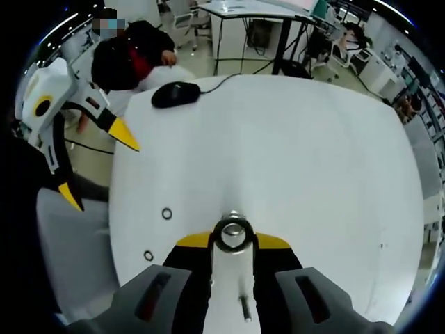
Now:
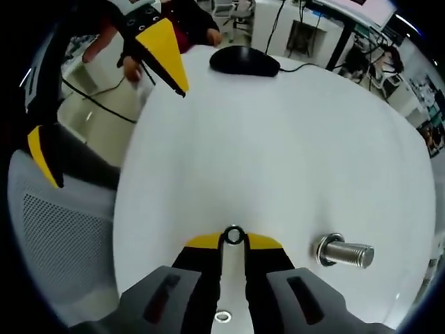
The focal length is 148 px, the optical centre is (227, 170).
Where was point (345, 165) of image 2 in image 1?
[254, 157]
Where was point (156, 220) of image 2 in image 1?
[133, 214]
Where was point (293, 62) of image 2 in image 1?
[217, 79]
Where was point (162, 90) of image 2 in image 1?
hidden
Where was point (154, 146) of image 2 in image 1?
[126, 170]
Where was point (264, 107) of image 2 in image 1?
[187, 130]
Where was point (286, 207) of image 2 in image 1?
[201, 194]
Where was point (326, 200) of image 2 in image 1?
[233, 187]
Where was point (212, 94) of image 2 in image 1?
[155, 129]
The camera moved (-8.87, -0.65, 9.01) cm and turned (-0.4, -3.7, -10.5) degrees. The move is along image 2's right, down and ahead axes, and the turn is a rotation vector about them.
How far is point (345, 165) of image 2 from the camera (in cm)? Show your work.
Match in image 1: (254, 157)
Lens distortion: too large to triangulate
Estimated depth ≈ 14.5 cm
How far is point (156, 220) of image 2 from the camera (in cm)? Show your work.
Match in image 1: (133, 214)
Lens distortion: too large to triangulate
Estimated depth ≈ 13.1 cm
